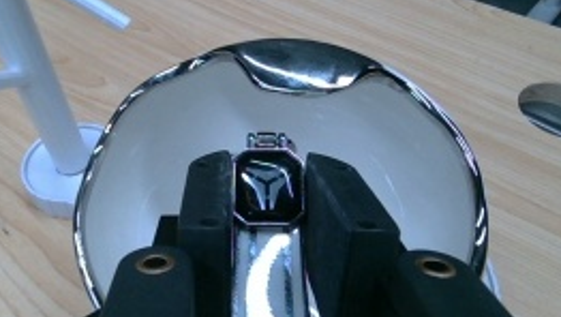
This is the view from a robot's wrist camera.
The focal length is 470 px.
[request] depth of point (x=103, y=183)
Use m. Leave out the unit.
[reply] 0.155
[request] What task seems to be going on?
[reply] The gripper seems to be picking up or placing a shiny item with a black eight-sided face at the bowl.
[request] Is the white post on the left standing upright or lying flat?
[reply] Standing upright
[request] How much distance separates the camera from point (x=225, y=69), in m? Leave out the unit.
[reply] 0.161
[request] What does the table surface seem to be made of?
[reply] Wood or wood-effect board
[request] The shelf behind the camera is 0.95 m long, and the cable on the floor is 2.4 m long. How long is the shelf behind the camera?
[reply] 0.95 m
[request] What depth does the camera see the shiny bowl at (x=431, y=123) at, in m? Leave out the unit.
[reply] 0.156
